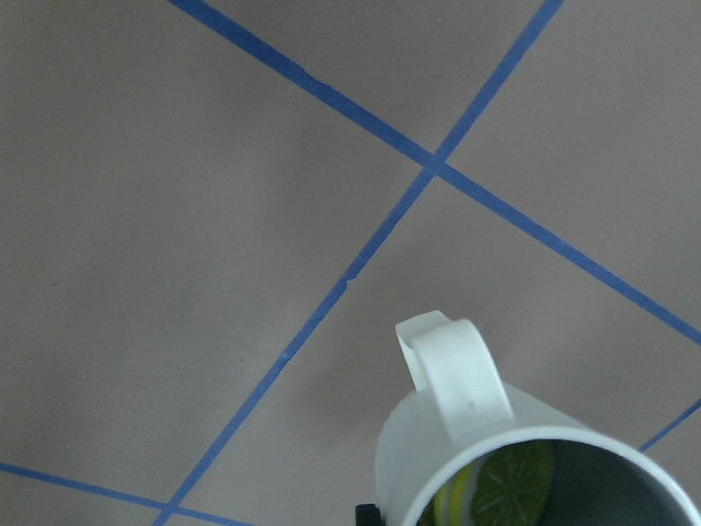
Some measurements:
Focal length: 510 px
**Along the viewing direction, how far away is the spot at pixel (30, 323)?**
34.7 centimeters

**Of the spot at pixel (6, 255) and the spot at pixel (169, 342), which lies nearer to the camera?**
The spot at pixel (6, 255)

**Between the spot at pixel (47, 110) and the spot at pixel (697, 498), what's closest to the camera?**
The spot at pixel (47, 110)

